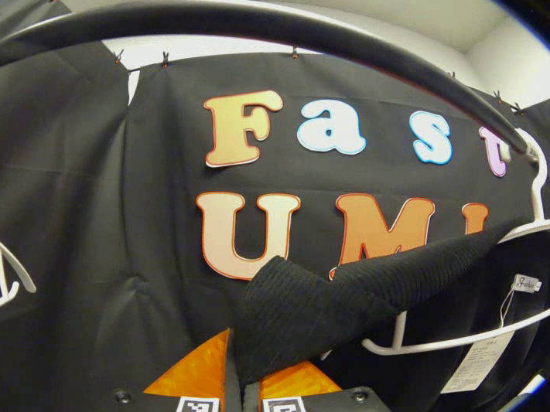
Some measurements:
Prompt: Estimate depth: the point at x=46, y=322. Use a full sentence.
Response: The camera sees the point at x=46, y=322 at a depth of 37.9 centimetres.

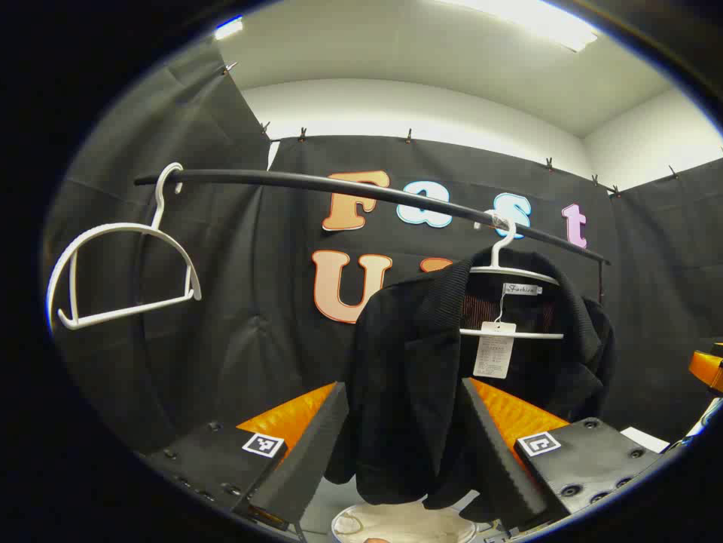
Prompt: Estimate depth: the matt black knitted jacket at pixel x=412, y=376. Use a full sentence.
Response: The camera sees the matt black knitted jacket at pixel x=412, y=376 at a depth of 28.2 centimetres.

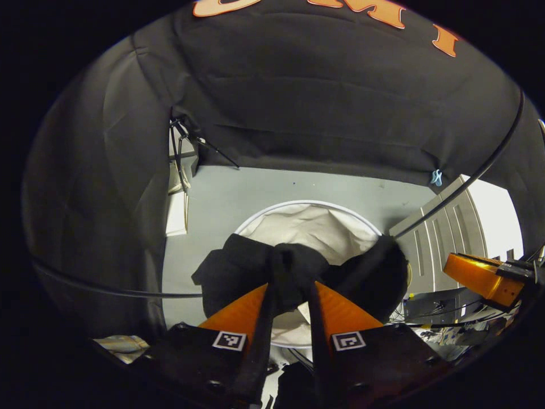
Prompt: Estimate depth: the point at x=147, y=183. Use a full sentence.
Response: The camera sees the point at x=147, y=183 at a depth of 70.6 centimetres.

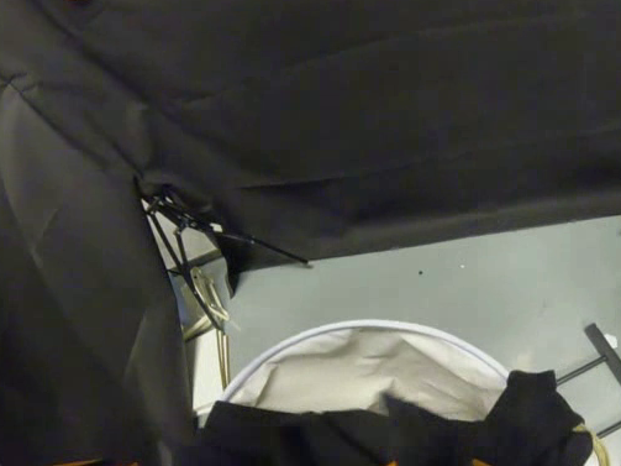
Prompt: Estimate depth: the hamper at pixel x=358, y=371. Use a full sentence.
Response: The camera sees the hamper at pixel x=358, y=371 at a depth of 49.3 centimetres.

